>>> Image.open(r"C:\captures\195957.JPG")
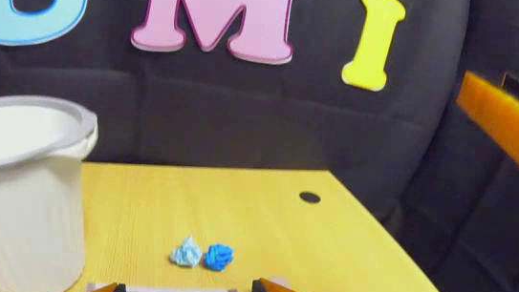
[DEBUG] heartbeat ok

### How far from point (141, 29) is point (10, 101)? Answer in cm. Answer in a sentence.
The distance separating point (10, 101) and point (141, 29) is roughly 27.1 cm.

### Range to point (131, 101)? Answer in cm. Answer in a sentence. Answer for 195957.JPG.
Point (131, 101) sits 52.8 cm from the camera.

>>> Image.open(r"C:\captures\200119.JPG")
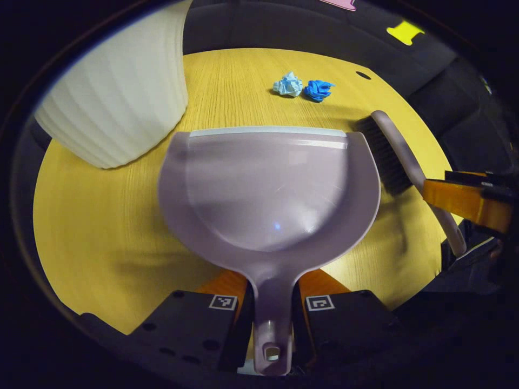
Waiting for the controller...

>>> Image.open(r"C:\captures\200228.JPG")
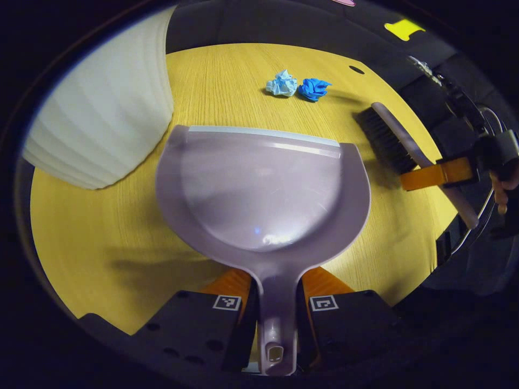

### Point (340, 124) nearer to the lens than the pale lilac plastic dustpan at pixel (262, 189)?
No

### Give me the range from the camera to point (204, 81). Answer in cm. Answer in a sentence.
From the lens, point (204, 81) is about 21.8 cm away.

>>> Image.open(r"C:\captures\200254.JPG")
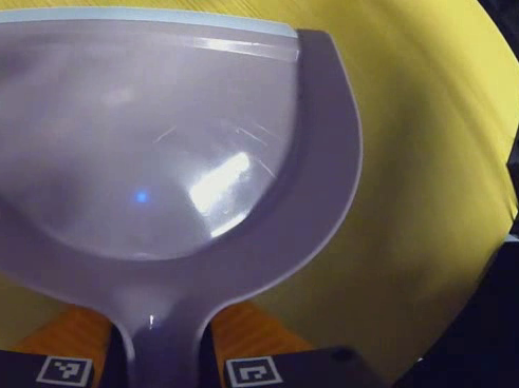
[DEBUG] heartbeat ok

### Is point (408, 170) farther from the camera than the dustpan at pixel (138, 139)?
Yes

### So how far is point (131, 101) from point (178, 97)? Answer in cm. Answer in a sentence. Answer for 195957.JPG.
Measured point to point, point (131, 101) and point (178, 97) are 8.9 cm apart.

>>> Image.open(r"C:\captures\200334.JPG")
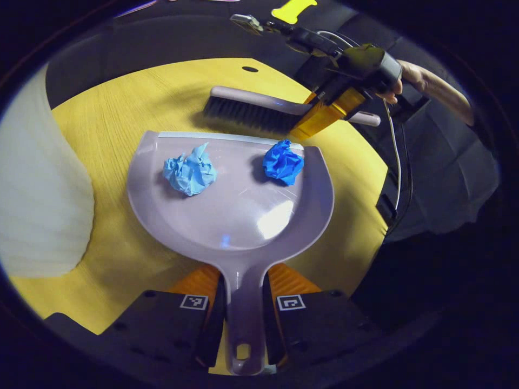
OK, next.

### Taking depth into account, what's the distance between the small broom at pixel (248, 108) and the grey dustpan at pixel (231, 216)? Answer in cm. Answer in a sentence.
Between the small broom at pixel (248, 108) and the grey dustpan at pixel (231, 216), the distance is 15.3 cm.

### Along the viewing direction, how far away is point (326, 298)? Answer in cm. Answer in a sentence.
The camera sees point (326, 298) at a depth of 7.0 cm.

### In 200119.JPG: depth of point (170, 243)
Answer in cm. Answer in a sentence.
The depth of point (170, 243) is 15.7 cm.

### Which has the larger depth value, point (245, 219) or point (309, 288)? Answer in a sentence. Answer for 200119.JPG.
Of point (245, 219) and point (309, 288), the more remote from the camera is point (245, 219).

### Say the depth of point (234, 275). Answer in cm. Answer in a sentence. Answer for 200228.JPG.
Relative to the camera, point (234, 275) sits at a depth of 10.8 cm.

